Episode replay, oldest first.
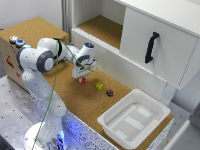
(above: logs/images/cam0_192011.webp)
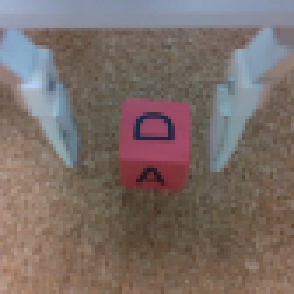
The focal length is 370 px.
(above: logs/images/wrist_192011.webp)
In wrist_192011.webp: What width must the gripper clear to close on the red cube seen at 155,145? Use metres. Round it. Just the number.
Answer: 0.03
